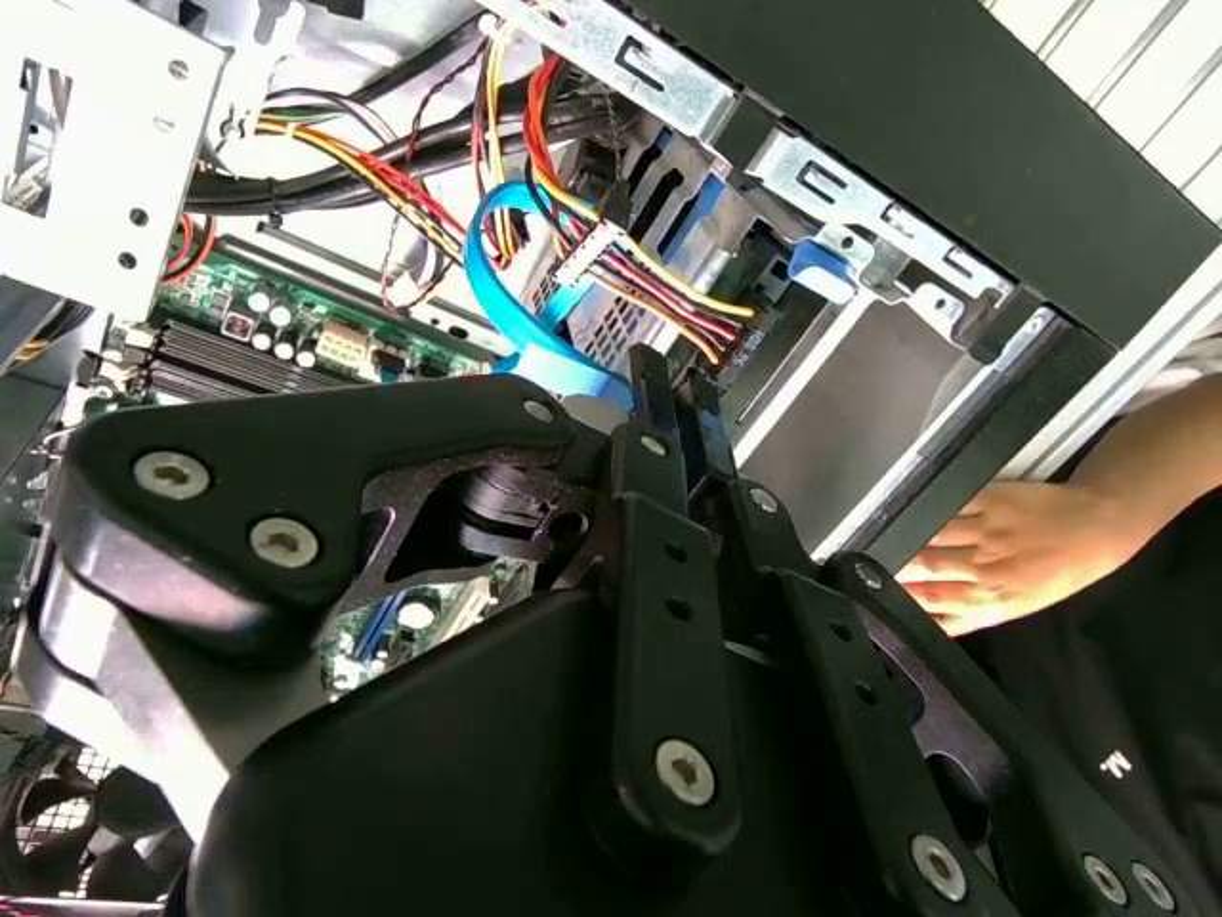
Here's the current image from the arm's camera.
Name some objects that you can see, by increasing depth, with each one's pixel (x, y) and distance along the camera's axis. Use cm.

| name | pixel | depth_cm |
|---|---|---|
| blue flat cable | [541, 356] | 15.4 |
| black cable | [207, 191] | 23.1 |
| black cable | [222, 195] | 23.6 |
| black cable | [405, 71] | 28.1 |
| green motherboard | [230, 297] | 30.7 |
| black computer fan | [130, 845] | 32.7 |

